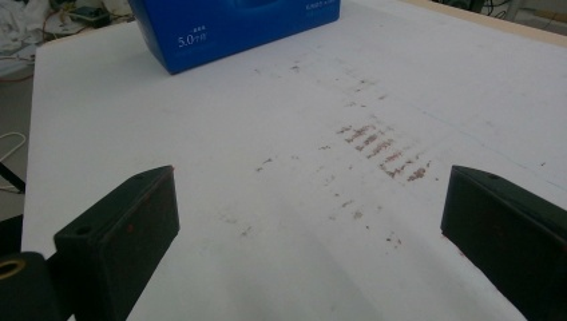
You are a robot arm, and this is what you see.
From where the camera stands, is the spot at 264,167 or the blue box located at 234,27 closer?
the spot at 264,167
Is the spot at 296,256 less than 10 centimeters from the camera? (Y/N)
N
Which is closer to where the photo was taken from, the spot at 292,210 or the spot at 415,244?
the spot at 415,244
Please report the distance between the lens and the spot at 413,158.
about 21.0 centimeters
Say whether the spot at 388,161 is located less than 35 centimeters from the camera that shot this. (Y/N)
Y
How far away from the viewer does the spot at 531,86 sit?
about 25.3 centimeters
